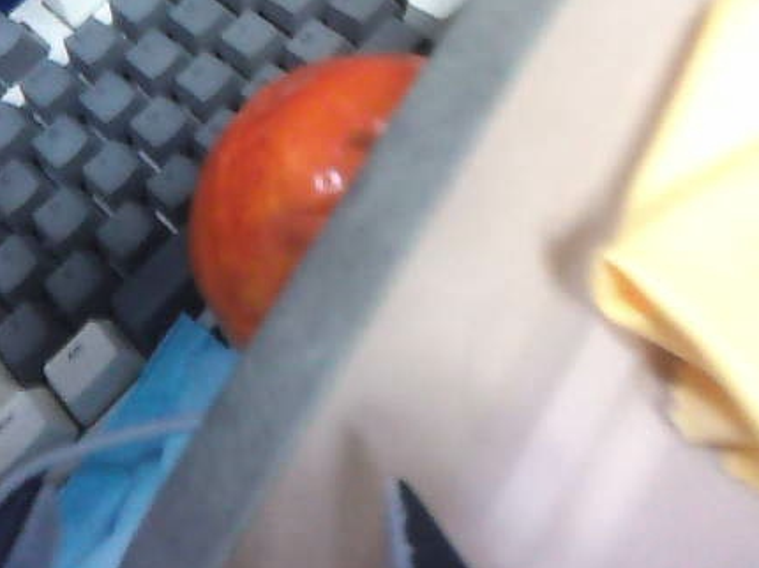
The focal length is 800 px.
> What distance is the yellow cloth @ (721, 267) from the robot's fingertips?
8.4 cm
